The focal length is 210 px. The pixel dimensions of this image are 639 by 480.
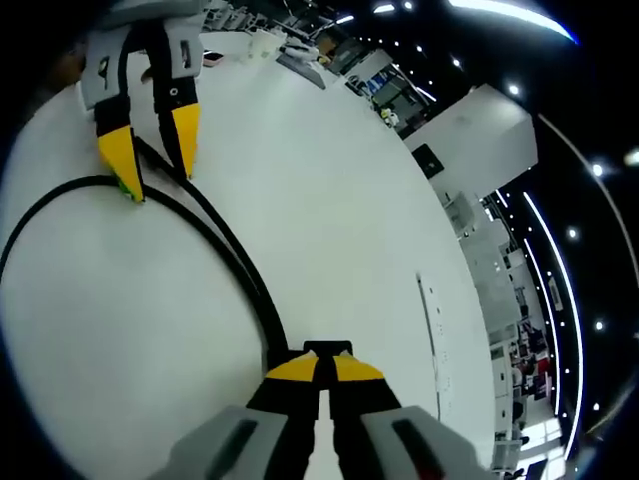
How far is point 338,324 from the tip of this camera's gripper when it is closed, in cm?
2.9

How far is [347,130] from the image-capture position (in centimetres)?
41.5

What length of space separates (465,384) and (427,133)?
3320mm

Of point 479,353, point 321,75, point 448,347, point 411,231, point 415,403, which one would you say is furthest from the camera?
point 321,75

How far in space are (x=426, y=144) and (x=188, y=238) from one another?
296.9 centimetres

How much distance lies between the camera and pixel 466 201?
196.9cm

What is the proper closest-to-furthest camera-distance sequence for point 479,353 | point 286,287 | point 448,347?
point 286,287
point 448,347
point 479,353

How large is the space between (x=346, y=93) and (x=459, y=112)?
2725 millimetres

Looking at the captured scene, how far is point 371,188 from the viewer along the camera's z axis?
0.325 meters

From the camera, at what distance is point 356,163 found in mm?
339

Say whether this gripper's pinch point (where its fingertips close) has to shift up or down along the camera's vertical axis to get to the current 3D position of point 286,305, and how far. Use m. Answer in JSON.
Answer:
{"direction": "up", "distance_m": 0.022}

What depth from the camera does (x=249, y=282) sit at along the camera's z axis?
121 millimetres

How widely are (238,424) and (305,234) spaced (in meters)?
0.148

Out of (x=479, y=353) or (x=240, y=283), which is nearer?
(x=240, y=283)

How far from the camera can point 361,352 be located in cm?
15.8

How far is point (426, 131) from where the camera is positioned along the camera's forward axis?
251.5 centimetres

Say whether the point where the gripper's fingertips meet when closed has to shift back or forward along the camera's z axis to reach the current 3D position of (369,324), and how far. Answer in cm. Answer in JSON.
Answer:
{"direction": "forward", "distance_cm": 5.2}

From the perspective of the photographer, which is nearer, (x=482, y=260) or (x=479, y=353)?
(x=479, y=353)

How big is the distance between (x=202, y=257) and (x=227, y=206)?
0.146 ft

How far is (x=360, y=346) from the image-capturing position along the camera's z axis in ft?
0.528

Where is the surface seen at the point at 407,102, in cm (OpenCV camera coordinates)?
(238.5, -423.0, 435.1)

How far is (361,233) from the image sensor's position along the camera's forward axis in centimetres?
23.8

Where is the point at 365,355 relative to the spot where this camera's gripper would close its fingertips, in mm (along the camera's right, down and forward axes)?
(26, 29, 32)

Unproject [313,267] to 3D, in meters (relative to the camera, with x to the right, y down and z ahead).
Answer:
(-0.007, 0.010, 0.165)

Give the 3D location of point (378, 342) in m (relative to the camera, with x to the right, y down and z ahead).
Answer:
(0.052, 0.080, 0.176)

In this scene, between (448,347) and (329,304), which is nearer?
(329,304)

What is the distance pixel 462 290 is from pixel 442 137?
2.912 meters
